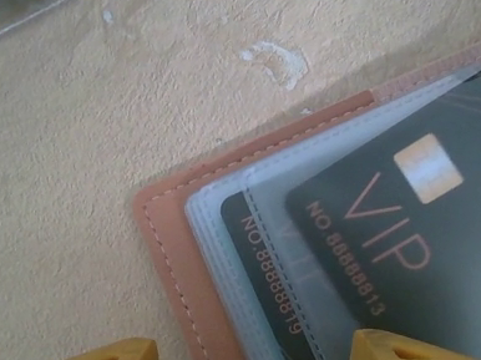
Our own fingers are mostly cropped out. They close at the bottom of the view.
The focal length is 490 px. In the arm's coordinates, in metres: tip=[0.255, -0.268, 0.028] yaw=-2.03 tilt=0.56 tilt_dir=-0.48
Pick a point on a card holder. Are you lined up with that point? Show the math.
Card holder: at (176, 278)
Going straight down, the gripper lands at: (251, 345)
Offset right in the picture ≈ -0.017 m
Offset up in the picture ≈ 0.014 m
Picture right, in the arm's axes = (cos(yaw), sin(yaw)) = (cos(-2.03), sin(-2.03)) = (-0.443, -0.896)
Picture up, in the arm's axes = (-sin(yaw), cos(yaw)) = (0.896, -0.443)
Move = offset right × picture right + offset up × picture up = -0.017 × (-0.443, -0.896) + 0.014 × (0.896, -0.443) = (0.020, 0.009) m
Goal = tip + move = (0.255, -0.268) + (0.020, 0.009) = (0.275, -0.259) m
Length of the move = √(0.020² + 0.009²) = 0.022 m
Lined up (within 0.02 m)? 0.022 ≥ 0.02, so no
